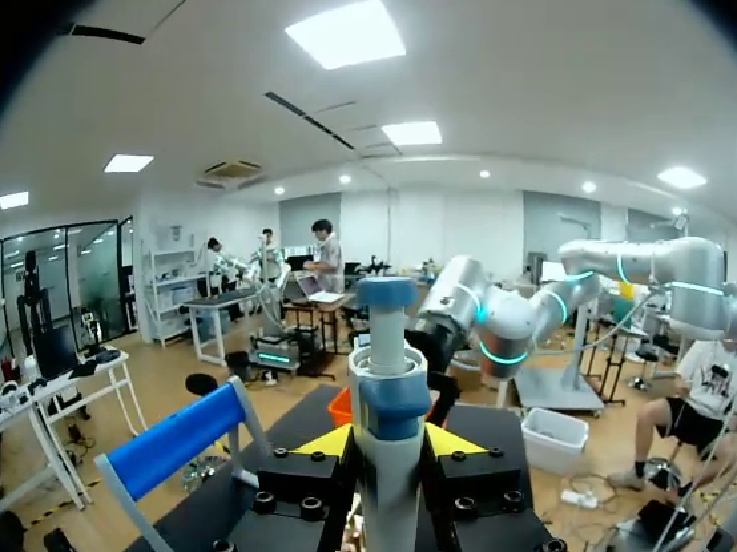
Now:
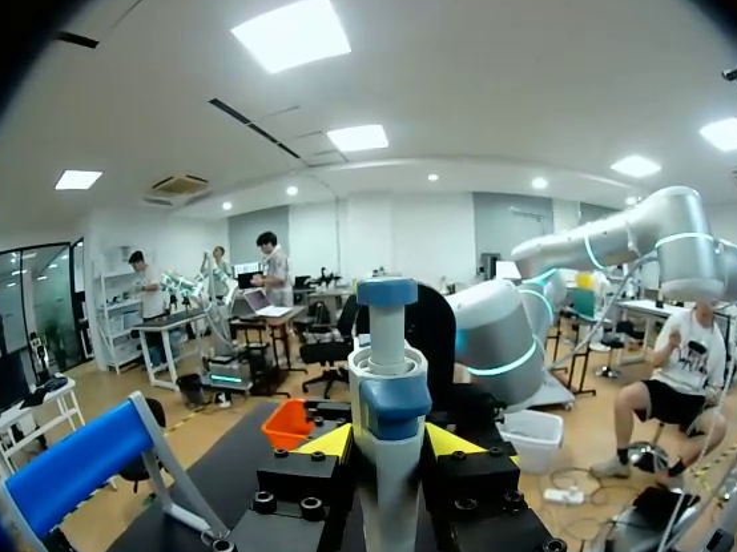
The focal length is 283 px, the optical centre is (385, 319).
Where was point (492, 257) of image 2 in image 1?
[539, 257]
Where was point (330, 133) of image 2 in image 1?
[385, 127]
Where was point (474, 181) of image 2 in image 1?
[525, 180]
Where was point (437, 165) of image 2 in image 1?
[488, 163]
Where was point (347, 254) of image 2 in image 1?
[398, 244]
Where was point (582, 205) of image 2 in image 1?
[629, 211]
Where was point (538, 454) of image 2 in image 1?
[562, 456]
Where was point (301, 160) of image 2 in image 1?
[355, 151]
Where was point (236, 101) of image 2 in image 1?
[291, 95]
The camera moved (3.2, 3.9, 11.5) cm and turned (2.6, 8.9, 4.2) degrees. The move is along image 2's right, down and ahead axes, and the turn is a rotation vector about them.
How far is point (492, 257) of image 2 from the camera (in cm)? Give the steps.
In image 1: (539, 257)
Lens distortion: too large to triangulate
Depth ≈ 489.0 cm
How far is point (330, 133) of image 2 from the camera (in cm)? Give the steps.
In image 1: (385, 127)
Lens distortion: too large to triangulate
Depth ≈ 244.8 cm
